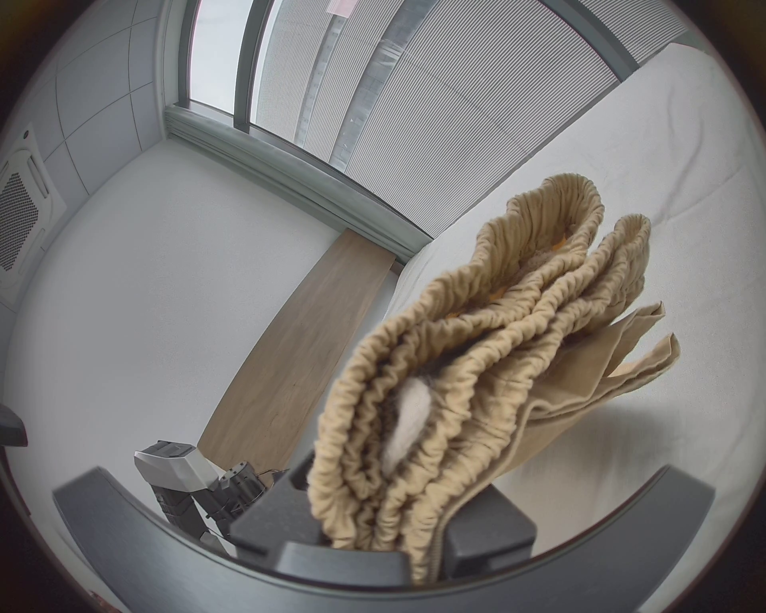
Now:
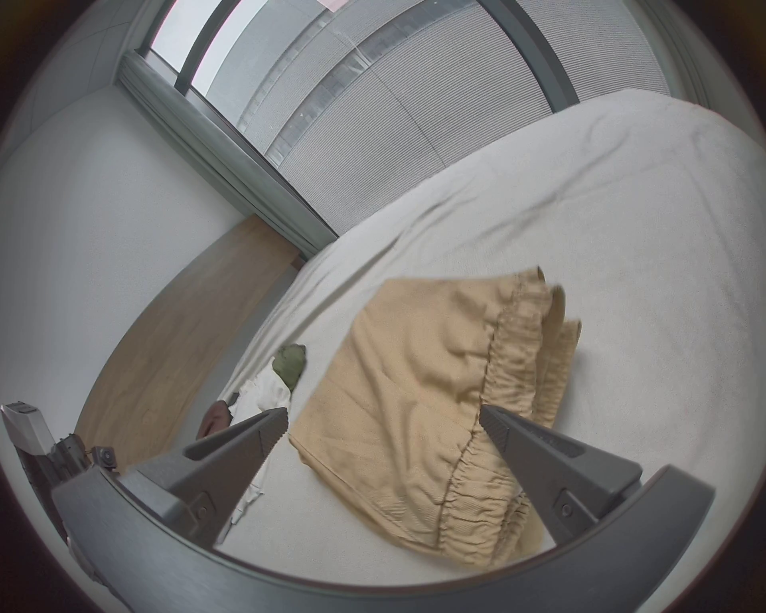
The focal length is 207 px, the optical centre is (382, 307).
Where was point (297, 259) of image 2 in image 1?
[395, 264]
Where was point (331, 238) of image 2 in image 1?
[426, 240]
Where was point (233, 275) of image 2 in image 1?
[342, 287]
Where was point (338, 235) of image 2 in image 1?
[432, 236]
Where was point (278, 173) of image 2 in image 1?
[362, 186]
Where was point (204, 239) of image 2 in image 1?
[307, 259]
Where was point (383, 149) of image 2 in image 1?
[462, 145]
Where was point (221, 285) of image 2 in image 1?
[332, 298]
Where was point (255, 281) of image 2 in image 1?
[362, 290]
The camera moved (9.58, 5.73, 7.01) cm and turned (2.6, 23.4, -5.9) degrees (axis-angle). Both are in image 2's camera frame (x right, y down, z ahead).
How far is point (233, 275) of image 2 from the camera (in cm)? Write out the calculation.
Match in image 1: (342, 287)
Lens distortion: too large to triangulate
Depth ≈ 90.7 cm
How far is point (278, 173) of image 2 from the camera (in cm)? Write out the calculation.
Match in image 1: (362, 186)
Lens distortion: too large to triangulate
Depth ≈ 101.2 cm
